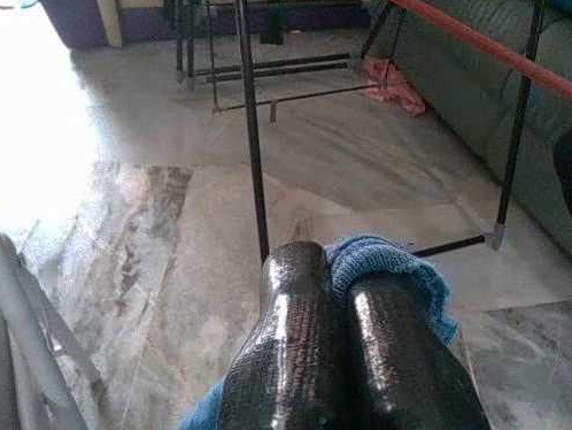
measured depth of the point at column 168, row 205: 102.8 centimeters
the point at column 255, row 125 compared to the cloth at column 383, row 263, nearer: The cloth at column 383, row 263
deeper object, the point at column 341, row 281 vs the point at column 279, row 221: The point at column 279, row 221
